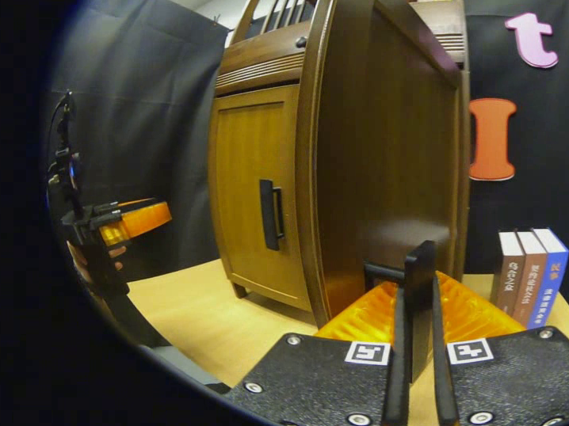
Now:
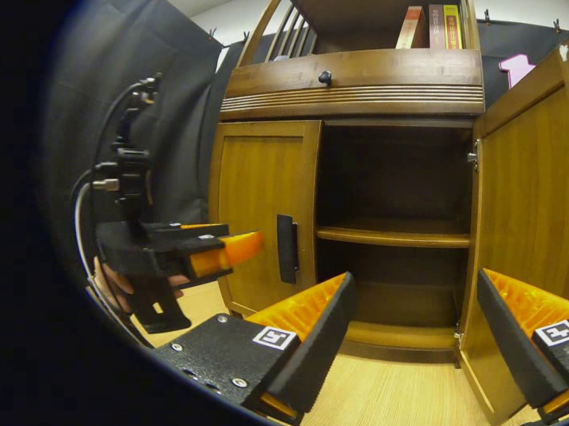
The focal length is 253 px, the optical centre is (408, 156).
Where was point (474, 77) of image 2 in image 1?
[453, 26]
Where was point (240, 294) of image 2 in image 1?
[239, 265]
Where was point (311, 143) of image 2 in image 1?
[291, 107]
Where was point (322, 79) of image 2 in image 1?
[300, 44]
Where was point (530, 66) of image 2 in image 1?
[539, 24]
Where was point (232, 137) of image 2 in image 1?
[225, 110]
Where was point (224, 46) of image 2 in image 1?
[230, 30]
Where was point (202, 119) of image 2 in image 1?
[213, 101]
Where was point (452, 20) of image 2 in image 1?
out of view
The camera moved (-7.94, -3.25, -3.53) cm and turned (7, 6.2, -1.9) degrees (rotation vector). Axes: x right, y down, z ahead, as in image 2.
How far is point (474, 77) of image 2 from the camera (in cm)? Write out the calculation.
In image 1: (453, 26)
Lens distortion: too large to triangulate
Estimated depth: about 43.2 cm
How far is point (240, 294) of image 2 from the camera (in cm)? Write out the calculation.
In image 1: (239, 265)
Lens distortion: too large to triangulate
Estimated depth: about 42.1 cm
